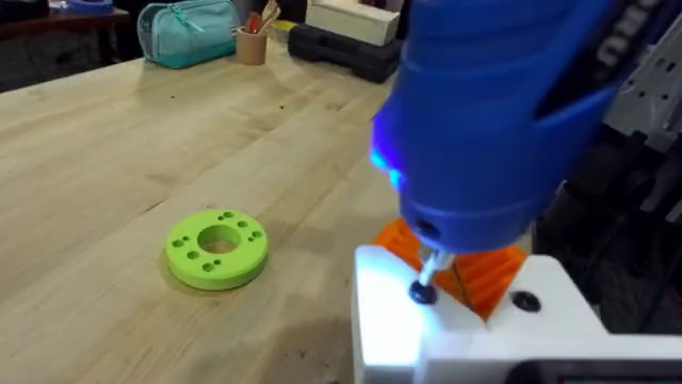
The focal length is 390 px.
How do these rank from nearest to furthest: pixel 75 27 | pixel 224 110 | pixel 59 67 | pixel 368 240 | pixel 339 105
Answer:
pixel 368 240
pixel 224 110
pixel 339 105
pixel 75 27
pixel 59 67

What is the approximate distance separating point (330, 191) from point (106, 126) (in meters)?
0.290

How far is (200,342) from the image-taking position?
0.283 meters

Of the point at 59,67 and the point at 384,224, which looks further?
the point at 59,67

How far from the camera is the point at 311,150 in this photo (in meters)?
0.521

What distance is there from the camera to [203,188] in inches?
16.56

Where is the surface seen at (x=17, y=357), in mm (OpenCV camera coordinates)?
(-209, 105, 253)

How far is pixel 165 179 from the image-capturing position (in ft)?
1.379

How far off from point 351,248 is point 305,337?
11.2 centimetres

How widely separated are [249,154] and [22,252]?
0.810 feet

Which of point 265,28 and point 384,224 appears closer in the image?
point 384,224

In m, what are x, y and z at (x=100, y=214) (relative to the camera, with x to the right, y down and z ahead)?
(-0.222, 0.018, 0.363)

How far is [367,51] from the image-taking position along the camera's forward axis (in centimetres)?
76.5

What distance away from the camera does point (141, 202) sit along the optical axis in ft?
1.264

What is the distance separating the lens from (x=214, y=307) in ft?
1.012

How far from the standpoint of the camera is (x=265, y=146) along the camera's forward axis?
510mm

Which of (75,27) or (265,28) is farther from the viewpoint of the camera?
(75,27)

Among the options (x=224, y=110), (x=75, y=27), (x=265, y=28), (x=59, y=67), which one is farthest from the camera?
(x=59, y=67)

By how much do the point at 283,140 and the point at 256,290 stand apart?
0.256m

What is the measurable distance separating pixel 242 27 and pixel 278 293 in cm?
59.8

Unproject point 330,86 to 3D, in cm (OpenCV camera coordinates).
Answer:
(-1.3, -19.8, 70.7)

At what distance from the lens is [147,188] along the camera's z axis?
0.404 metres

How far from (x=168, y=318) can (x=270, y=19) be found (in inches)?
25.08
